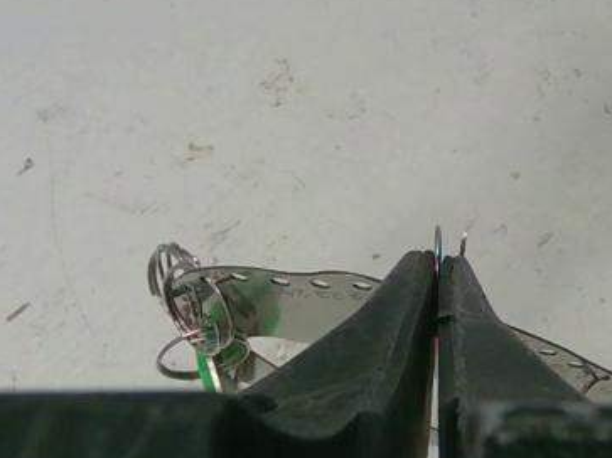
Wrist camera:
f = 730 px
Which is closer to where the photo was taken from, pixel column 572, row 352 or pixel column 64, row 59?
(A) pixel column 64, row 59
(B) pixel column 572, row 352
Answer: (B)
Which lies at the greater depth: pixel column 425, row 381 or pixel column 53, row 154?
(A) pixel column 425, row 381
(B) pixel column 53, row 154
Answer: (B)
Find the distance between pixel column 538, row 78 and the camera.
(A) 17.4 in
(B) 34.0 in
Answer: (A)
What's the distance between pixel column 53, row 154 and pixel column 585, row 303?
(A) 12.5 in
(B) 8.0 in
Answer: (A)
I want to know how far pixel column 538, row 78 is from pixel column 425, row 381.
(A) 43.7 in
(B) 14.4 in
(C) 8.3 in
(D) 25.1 in
Answer: (B)
camera to pixel column 585, row 303 distance pls
(A) 6.7 in
(B) 14.4 in
(C) 3.1 in
(D) 1.4 in
Answer: (B)
